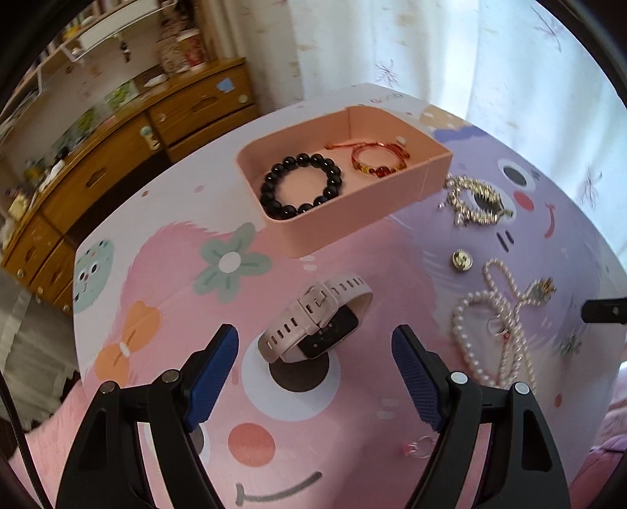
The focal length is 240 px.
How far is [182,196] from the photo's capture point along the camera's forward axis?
0.26 m

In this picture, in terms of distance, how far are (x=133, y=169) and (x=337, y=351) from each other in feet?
2.63

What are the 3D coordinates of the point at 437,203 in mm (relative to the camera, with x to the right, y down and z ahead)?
(123, -61, 209)

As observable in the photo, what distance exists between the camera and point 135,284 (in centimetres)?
20.5

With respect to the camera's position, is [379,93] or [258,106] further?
[258,106]

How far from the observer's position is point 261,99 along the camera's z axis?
67.7 centimetres

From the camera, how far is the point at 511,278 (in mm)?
157

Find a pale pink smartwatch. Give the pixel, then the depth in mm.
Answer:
[314, 317], 113 mm

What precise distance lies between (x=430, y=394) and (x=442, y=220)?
0.18 metres

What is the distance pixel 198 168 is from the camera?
292 millimetres

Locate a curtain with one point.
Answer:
[431,47]

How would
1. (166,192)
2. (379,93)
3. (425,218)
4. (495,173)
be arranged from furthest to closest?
1. (379,93)
2. (166,192)
3. (495,173)
4. (425,218)

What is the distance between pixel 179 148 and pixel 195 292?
0.68m

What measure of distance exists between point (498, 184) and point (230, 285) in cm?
31.7

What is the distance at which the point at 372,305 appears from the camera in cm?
16.8

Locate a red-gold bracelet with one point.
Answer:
[378, 161]

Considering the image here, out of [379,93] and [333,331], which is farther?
[379,93]

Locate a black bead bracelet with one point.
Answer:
(301, 185)

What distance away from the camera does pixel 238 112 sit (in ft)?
2.18

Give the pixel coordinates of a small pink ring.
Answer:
(419,448)

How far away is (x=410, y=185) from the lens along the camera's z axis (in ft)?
0.61

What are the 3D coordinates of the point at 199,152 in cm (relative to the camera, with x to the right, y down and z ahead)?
(-17.6, -17.8, 31.9)

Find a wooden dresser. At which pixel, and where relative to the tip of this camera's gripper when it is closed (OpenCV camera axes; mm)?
(118, 157), offset (-590, -366, 369)
